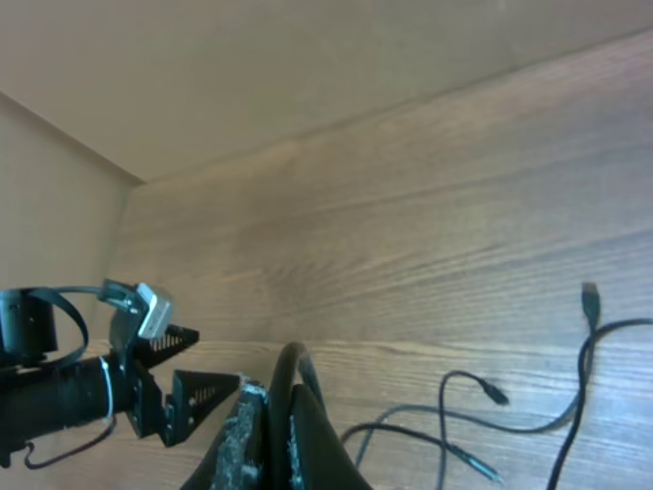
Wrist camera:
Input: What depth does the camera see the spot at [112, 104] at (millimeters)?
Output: About 772 mm from the camera.
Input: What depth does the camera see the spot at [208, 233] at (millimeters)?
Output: About 843 mm from the camera.
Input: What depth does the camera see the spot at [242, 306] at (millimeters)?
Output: About 727 mm from the camera.
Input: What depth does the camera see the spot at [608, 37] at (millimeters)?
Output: About 573 mm from the camera.
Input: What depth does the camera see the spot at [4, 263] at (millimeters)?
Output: About 832 mm from the camera.
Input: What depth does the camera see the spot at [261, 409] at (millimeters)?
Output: About 79 mm from the camera.
